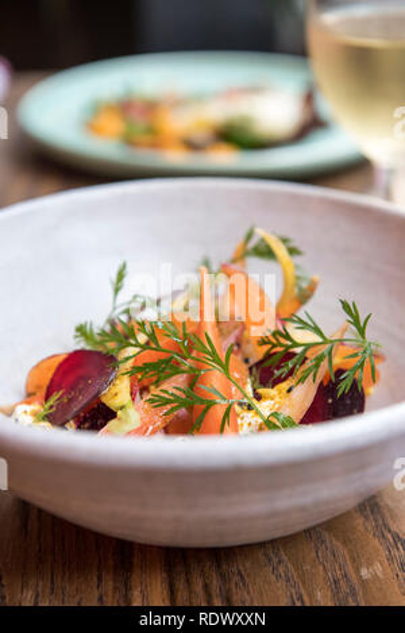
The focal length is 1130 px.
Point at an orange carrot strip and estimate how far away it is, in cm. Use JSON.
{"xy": [249, 303], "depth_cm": 45.9}
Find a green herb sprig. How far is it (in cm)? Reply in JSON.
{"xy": [326, 352], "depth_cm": 43.0}
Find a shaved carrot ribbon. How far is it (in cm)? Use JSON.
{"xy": [288, 276], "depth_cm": 47.8}
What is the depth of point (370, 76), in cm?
59.9
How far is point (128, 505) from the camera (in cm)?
34.9
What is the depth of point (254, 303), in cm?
45.8
